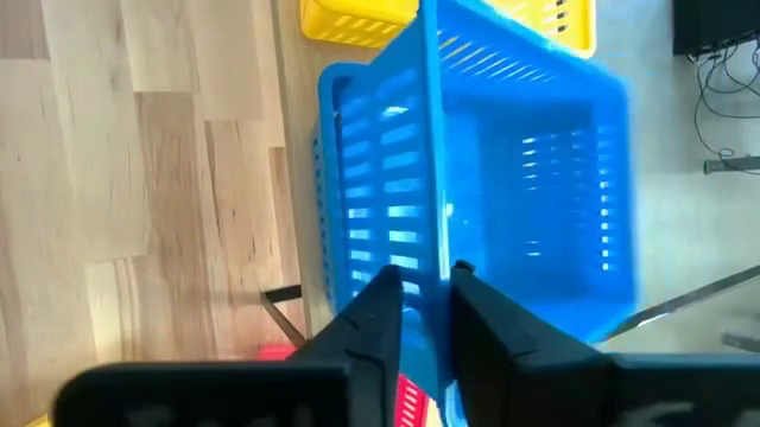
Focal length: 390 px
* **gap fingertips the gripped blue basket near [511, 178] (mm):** 145
